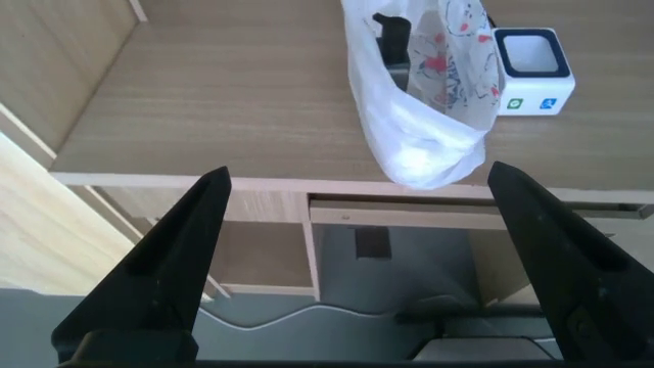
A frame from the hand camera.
What is the depth value of pixel (494, 264)? Report lengths in centimetres. Number only.
95.9
What is the depth value of pixel (41, 195)? Report lengths in centimetres. Number only.
49.1
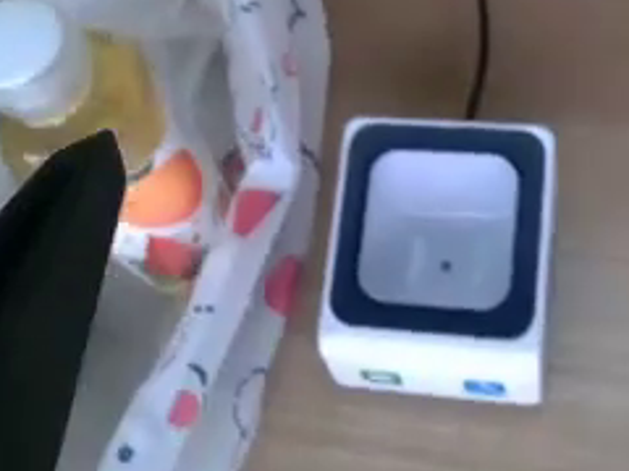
What is the depth value of the scanner near (444, 255)? Report lengths in centimetres. Number only.
35.4
What is the depth value of the bag near (208, 414)? Report lengths in centimetres. Number only.
36.2
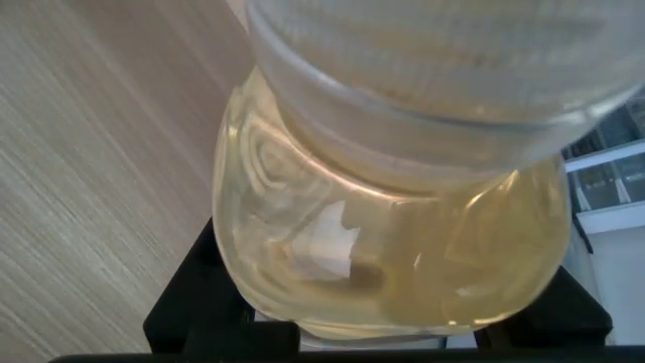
What is the depth value of pixel (104, 201)? Report lengths in centimetres. Number only.
30.1
What is the depth value of pixel (83, 22)? Report lengths in centimetres. Number only.
34.0
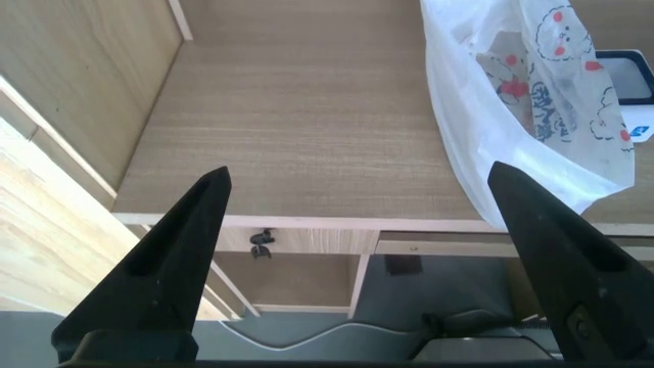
What is the depth value of the bag near (531, 92)? Report lengths in centimetres. Number only.
45.9
What is the depth value of pixel (597, 242)? Report lengths in centimetres. Number only.
8.5
